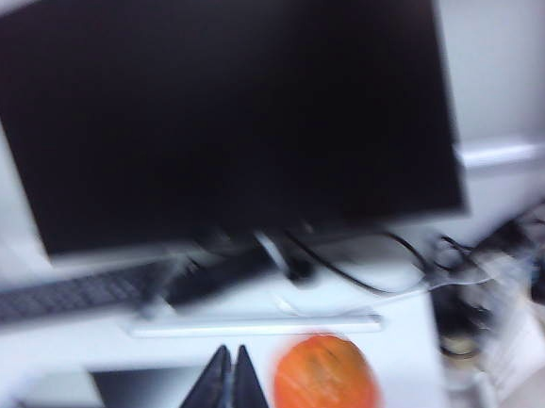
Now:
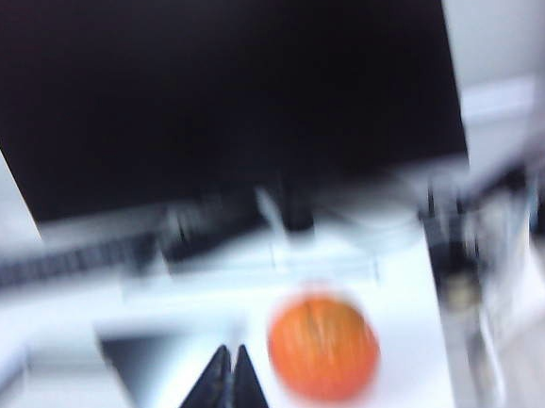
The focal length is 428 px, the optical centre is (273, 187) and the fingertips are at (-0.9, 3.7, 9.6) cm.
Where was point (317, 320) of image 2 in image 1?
[320, 361]
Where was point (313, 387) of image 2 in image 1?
out of view
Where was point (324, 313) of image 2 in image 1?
[328, 354]
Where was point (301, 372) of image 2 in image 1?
out of view
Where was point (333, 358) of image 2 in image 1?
[338, 398]
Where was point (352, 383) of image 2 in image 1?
out of view
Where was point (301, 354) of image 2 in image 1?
[305, 392]
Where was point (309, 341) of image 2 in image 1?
[313, 380]
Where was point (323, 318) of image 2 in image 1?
[327, 358]
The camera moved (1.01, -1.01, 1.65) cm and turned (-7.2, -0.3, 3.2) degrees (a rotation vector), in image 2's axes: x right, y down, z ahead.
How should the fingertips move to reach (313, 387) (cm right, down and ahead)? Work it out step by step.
Same point in image 1: out of view, so can't triangulate
Estimated depth ~ 25.5 cm
Right of the camera = (x - centre x) * depth / focal length = (313 - 273) * 25.5 / 428 = 2.4 cm
Down from the camera = (y - centre y) * depth / focal length = (387 - 187) * 25.5 / 428 = 11.9 cm
From the fingertips = (right, down, depth) - fingertips = (2.4, 11.9, 25.5) - (-0.9, 3.7, 9.6) = (3.3, 8.2, 15.9) cm
If I closed now, would that point be between the fingertips? no
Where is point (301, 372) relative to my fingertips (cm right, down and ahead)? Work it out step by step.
Same point in image 1: out of view, so can't triangulate
Estimated depth ~ 25.4 cm
Right of the camera = (x - centre x) * depth / focal length = (301 - 273) * 25.4 / 428 = 1.7 cm
Down from the camera = (y - centre y) * depth / focal length = (372 - 187) * 25.4 / 428 = 11.0 cm
From the fingertips = (right, down, depth) - fingertips = (1.7, 11.0, 25.4) - (-0.9, 3.7, 9.6) = (2.6, 7.3, 15.8) cm
If I closed now, would that point be between the fingertips? no
